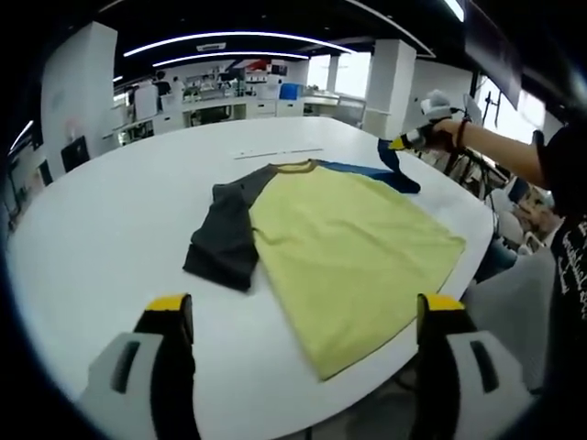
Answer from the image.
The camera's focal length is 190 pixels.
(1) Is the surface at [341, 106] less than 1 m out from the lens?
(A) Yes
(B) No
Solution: B
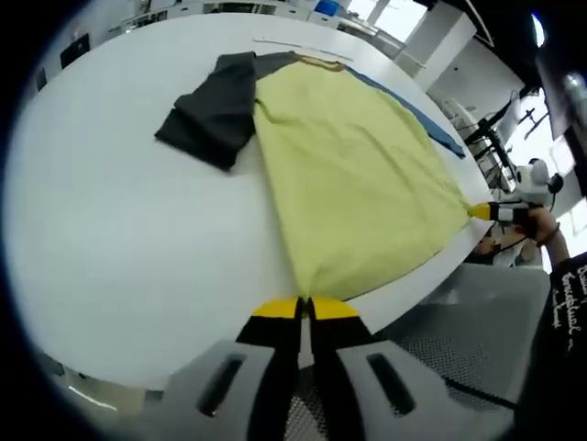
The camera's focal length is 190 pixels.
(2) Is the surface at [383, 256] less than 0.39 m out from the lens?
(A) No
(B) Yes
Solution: B
